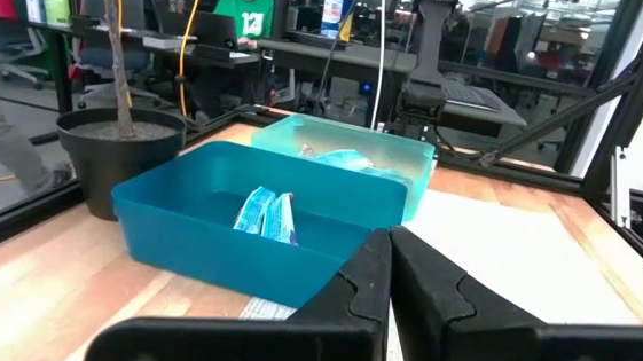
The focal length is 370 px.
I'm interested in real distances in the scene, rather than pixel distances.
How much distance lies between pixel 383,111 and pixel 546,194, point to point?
49.5 cm.
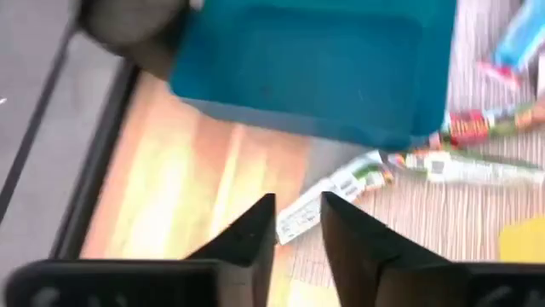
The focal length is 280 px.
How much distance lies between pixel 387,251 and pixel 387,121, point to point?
25.6 cm.
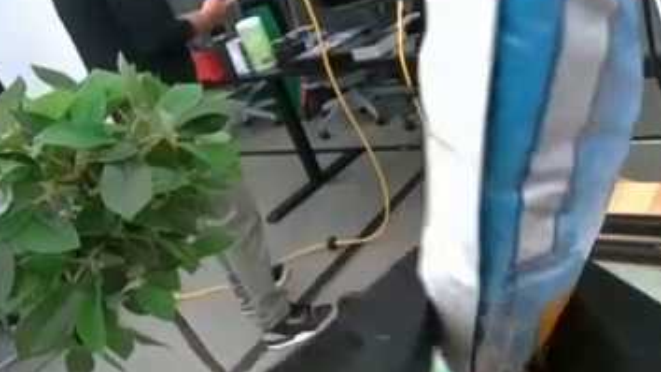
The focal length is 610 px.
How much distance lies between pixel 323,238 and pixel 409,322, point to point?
303.8 cm.
